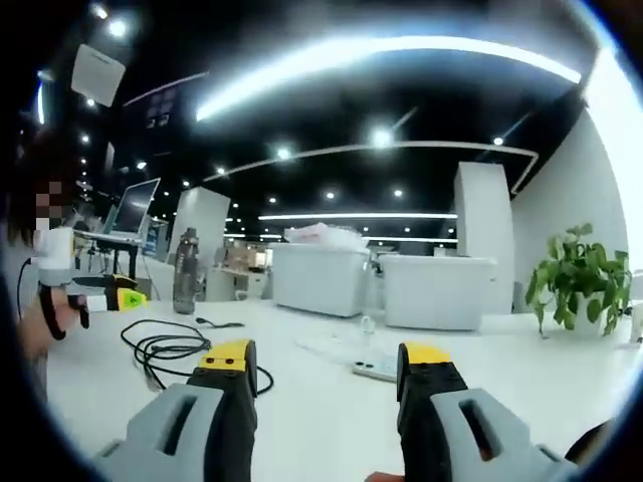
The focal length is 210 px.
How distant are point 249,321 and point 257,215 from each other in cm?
546.7

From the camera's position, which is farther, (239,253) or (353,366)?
(239,253)

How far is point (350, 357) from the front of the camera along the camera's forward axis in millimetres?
374

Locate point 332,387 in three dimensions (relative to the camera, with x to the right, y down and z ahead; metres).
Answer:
(-0.001, 0.208, 0.253)

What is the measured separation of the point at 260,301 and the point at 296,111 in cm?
260.6

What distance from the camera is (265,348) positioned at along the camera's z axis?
1.212 ft

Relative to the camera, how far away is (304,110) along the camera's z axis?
2477 mm

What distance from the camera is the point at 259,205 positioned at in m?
5.608

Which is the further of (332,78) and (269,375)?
(332,78)

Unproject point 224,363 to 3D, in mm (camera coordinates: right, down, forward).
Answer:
(-48, 54, 75)

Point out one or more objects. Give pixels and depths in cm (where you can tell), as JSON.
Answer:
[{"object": "cable", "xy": [166, 348]}, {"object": "white power strip", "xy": [378, 368], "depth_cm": 29.7}, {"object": "strap", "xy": [222, 323], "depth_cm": 47.5}]

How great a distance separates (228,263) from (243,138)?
248.9cm

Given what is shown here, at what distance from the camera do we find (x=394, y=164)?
3.470 metres

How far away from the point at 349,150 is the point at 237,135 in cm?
189.5

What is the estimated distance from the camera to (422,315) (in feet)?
2.031

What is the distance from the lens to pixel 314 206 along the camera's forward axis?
543.4cm

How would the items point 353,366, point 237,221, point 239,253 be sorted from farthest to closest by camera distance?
point 237,221 > point 239,253 > point 353,366

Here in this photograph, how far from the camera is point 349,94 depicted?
6.976 ft
